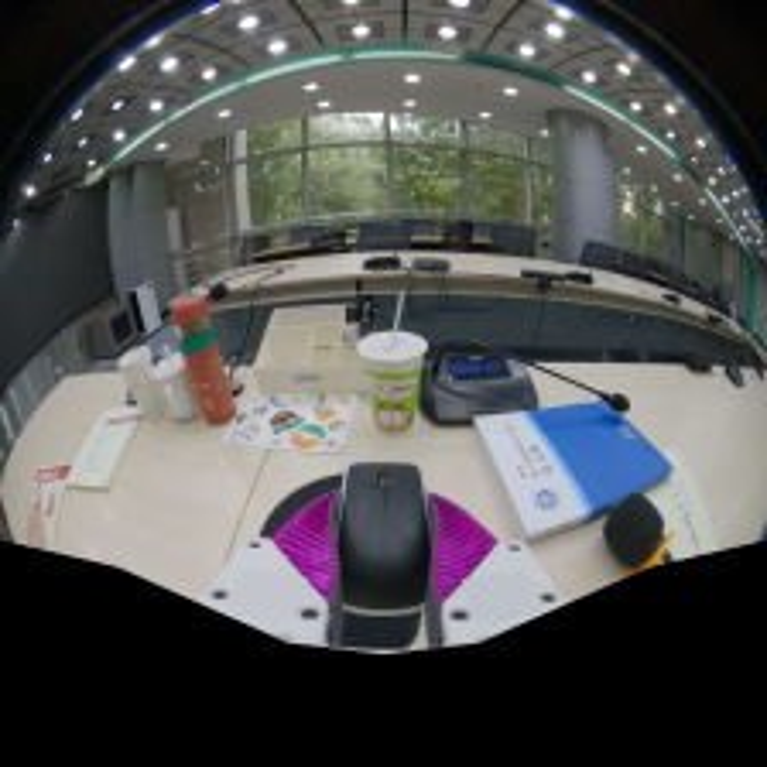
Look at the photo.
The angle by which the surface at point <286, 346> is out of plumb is 62°.
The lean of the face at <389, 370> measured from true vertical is 4°.
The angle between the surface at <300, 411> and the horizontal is 1°.
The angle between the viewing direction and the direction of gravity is 58°.
